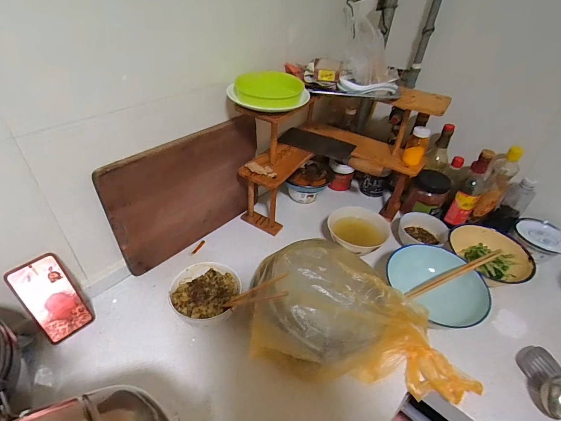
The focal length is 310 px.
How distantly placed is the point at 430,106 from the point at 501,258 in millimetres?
391

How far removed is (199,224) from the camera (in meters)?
0.788

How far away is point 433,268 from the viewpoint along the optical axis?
0.663 metres

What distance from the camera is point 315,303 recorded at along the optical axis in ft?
1.891

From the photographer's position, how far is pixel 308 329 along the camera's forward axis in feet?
1.753

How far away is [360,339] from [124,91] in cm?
62.6

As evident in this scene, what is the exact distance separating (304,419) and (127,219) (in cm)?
48.5

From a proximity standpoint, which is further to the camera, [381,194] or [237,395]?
[381,194]

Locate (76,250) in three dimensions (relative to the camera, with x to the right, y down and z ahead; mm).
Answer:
(-403, 79, 618)

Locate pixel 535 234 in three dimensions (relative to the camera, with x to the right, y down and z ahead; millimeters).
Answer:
(609, 58, 749)

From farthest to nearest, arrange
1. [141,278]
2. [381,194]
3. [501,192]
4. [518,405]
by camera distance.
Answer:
[381,194] → [501,192] → [141,278] → [518,405]

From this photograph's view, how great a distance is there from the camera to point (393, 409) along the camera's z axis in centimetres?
53.7

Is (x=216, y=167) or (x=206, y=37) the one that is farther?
(x=206, y=37)

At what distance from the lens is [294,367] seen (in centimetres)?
55.7

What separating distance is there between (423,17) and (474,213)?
50.8 centimetres

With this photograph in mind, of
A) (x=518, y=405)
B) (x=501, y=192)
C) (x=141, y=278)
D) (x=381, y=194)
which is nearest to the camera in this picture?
(x=518, y=405)

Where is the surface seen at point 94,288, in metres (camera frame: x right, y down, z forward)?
(-0.393, 0.165, 0.663)

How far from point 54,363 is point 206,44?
78.7cm

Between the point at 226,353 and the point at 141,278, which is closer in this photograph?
the point at 226,353

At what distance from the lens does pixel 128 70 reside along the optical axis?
586mm

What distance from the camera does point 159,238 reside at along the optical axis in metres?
0.711

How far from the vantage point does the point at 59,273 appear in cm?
57.6

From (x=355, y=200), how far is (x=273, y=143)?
0.374 meters
